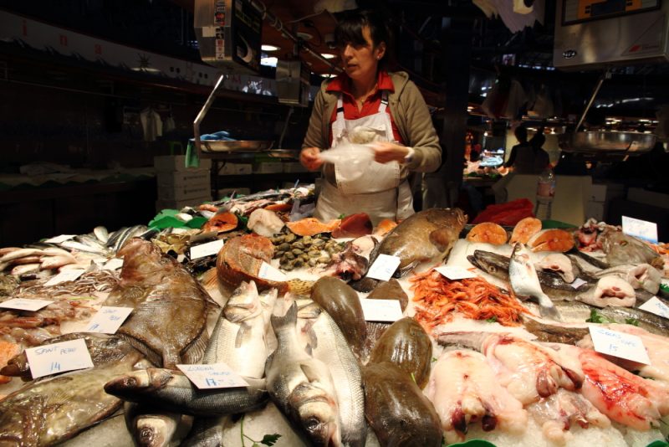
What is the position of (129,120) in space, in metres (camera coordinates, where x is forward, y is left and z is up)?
(7.79, 3.78, 1.90)

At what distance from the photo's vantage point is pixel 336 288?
1940mm

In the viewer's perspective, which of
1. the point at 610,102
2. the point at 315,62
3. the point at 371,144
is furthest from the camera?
the point at 610,102

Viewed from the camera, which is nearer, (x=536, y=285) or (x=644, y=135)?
(x=536, y=285)

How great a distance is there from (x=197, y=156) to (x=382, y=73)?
1.63 meters

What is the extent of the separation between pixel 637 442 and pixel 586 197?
4.82m

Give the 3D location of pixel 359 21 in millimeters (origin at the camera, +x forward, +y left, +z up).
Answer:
(3168, -185, 1511)

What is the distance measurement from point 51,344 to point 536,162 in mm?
8013

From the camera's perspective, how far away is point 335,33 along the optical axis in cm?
332

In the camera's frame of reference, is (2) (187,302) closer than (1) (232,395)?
No

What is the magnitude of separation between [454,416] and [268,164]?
8.21 meters

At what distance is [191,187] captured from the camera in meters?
7.51

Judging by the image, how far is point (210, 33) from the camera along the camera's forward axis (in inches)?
104

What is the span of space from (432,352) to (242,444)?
0.84 meters

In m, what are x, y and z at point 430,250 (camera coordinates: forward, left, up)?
(2.56, -0.58, -0.16)

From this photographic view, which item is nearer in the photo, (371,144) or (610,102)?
(371,144)

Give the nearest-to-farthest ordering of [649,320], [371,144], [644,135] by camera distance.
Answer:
[649,320]
[371,144]
[644,135]

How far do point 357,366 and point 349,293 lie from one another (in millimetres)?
528

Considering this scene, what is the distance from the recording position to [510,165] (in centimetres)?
859

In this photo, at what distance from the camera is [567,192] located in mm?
5234

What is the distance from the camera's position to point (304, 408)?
112cm

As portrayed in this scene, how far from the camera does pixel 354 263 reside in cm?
232

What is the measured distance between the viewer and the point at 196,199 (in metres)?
7.64
